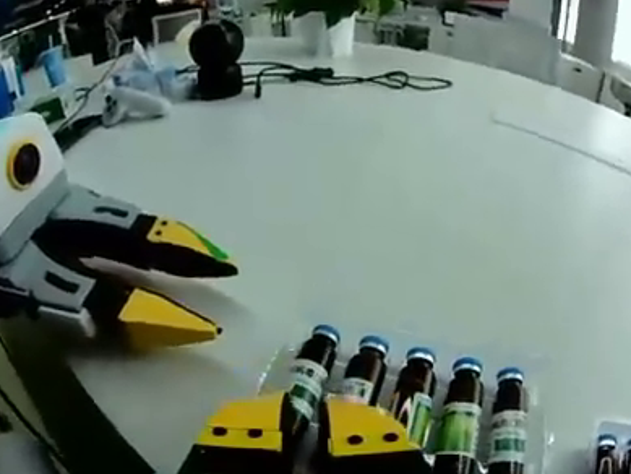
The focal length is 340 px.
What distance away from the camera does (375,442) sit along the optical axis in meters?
0.078

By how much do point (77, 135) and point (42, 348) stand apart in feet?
1.448

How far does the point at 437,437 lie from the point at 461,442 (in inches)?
0.51

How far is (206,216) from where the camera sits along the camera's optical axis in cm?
27.3

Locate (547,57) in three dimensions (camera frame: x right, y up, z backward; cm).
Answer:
(95.2, 73.1, -102.4)

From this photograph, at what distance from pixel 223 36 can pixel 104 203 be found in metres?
0.412

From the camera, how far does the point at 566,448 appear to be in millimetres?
117

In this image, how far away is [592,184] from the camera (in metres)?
0.326

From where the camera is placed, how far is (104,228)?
179mm

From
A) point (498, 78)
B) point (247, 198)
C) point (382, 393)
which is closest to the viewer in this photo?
point (382, 393)

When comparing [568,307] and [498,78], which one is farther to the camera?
[498,78]

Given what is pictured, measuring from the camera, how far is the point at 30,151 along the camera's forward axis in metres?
0.141

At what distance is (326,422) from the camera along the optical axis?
9.0 cm

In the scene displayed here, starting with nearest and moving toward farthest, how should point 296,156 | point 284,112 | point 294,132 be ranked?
1. point 296,156
2. point 294,132
3. point 284,112

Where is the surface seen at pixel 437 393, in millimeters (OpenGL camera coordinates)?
(62, -80, -154)

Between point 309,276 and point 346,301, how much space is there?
0.031 metres

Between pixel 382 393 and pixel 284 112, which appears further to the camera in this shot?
pixel 284 112

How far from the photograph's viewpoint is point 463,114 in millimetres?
481

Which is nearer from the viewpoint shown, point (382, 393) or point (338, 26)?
point (382, 393)

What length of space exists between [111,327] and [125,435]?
57mm

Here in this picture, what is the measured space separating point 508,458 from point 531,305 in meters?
0.119

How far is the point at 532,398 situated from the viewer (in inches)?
5.68

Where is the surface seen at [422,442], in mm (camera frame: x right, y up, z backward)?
(45, -88, -122)
